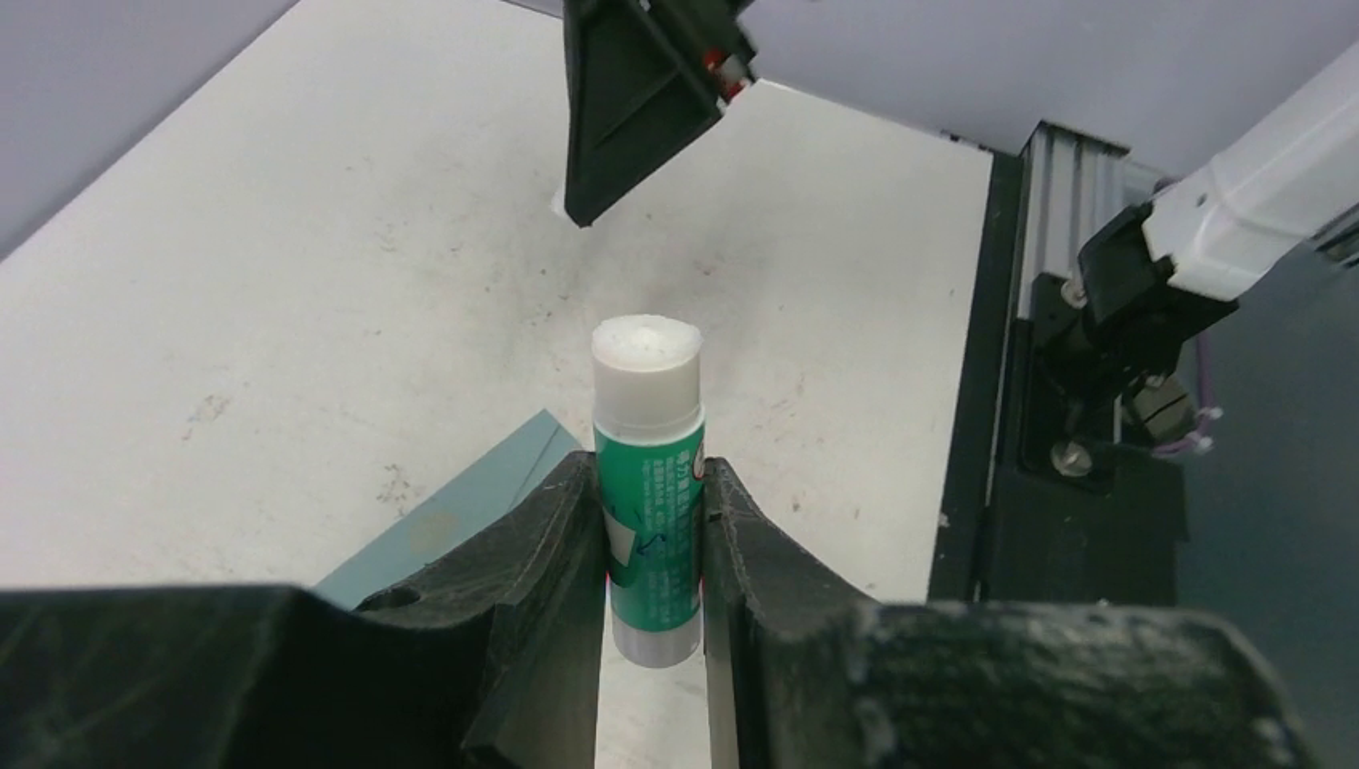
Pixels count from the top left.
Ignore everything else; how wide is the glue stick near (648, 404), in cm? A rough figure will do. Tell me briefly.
The breadth of the glue stick near (648, 404) is about 2 cm.
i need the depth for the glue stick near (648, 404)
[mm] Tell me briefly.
The distance from the camera to the glue stick near (648, 404) is 108 mm.
